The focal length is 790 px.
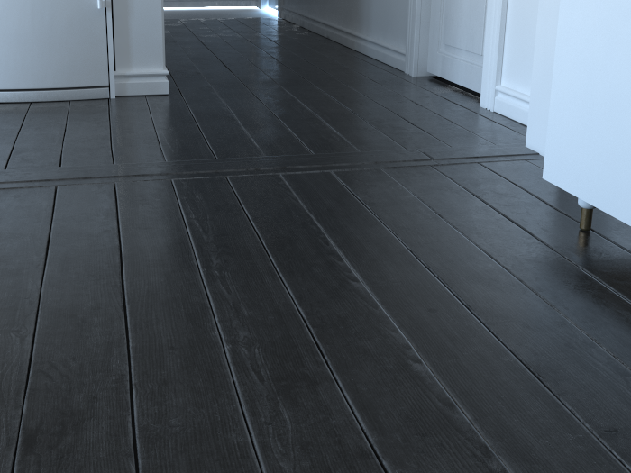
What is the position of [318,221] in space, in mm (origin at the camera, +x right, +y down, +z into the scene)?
(8, -42, 2139)

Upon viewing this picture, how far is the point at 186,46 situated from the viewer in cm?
533

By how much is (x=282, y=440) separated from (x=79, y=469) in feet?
0.98

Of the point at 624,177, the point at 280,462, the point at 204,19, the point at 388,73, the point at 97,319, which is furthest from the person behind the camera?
the point at 204,19

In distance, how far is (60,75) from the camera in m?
3.49

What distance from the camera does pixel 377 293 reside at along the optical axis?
173 cm

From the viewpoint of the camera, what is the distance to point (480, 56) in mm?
3727

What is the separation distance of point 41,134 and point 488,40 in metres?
1.92

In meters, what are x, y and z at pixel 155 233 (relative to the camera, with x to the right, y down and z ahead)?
(-0.41, -0.01, 2.02)

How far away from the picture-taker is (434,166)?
266 centimetres

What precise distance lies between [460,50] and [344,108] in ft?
2.66

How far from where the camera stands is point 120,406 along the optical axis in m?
1.30

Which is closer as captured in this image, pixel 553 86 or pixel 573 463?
pixel 573 463

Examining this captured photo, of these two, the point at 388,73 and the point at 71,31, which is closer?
the point at 71,31

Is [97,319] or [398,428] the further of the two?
[97,319]

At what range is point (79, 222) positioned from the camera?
2081 mm

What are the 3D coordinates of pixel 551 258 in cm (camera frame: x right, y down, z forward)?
(56, 5, 194)

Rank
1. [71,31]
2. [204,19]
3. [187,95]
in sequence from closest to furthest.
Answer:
1. [71,31]
2. [187,95]
3. [204,19]

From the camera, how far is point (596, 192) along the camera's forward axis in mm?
1916

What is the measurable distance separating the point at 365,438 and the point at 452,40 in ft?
10.1

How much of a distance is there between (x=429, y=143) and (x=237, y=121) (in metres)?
0.80

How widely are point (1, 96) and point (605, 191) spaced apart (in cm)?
267

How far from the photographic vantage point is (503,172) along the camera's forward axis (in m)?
2.61
